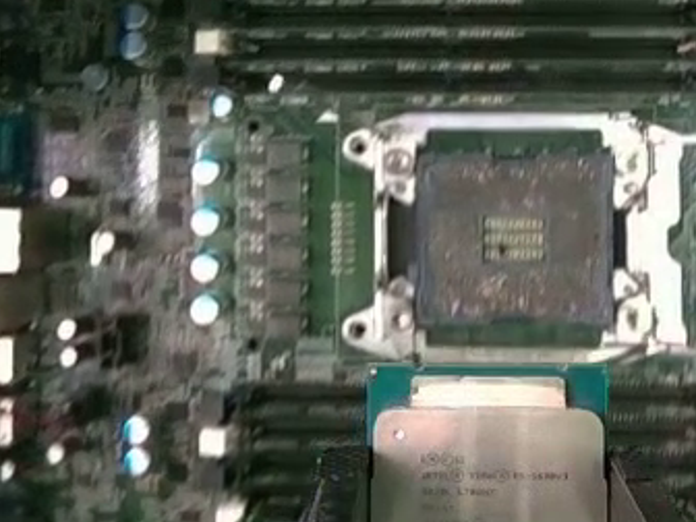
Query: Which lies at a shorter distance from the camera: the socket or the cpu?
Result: the cpu
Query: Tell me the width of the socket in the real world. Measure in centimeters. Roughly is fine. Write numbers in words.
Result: six centimetres
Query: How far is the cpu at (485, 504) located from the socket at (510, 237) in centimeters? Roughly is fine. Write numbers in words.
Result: eleven centimetres
